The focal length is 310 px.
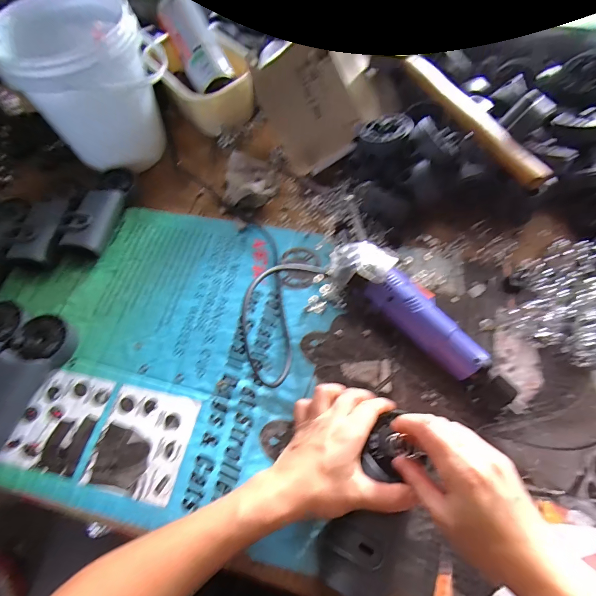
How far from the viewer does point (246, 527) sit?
0.230m

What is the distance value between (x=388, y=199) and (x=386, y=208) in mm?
12

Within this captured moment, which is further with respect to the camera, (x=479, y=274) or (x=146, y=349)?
(x=479, y=274)

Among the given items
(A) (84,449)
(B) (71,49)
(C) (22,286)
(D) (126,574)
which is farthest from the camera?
(B) (71,49)

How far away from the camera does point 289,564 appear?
270 millimetres

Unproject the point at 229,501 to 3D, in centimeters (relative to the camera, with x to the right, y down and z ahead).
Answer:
(-5.8, 17.2, 25.1)

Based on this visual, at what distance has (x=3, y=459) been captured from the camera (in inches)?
12.26

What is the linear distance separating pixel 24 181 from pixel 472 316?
722 mm

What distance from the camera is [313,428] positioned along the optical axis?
0.954 ft

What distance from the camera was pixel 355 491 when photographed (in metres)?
0.255

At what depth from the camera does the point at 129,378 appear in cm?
35.7

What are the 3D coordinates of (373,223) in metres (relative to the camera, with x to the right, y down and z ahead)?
(0.107, -0.105, 0.456)

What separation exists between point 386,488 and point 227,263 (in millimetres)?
321

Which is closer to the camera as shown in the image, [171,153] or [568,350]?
[568,350]

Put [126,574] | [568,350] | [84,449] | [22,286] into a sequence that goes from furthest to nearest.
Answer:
[22,286]
[568,350]
[84,449]
[126,574]

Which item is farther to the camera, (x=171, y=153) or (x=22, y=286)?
(x=171, y=153)

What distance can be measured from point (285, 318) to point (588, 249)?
1.237ft

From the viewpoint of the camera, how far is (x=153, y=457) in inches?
12.29

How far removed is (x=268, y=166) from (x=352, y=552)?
0.505 meters

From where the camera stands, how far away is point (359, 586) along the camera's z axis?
0.788 ft

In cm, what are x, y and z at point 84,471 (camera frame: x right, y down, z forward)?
(-22.5, 18.2, 30.7)

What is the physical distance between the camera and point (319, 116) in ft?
1.620

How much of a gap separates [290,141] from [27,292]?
17.31 inches
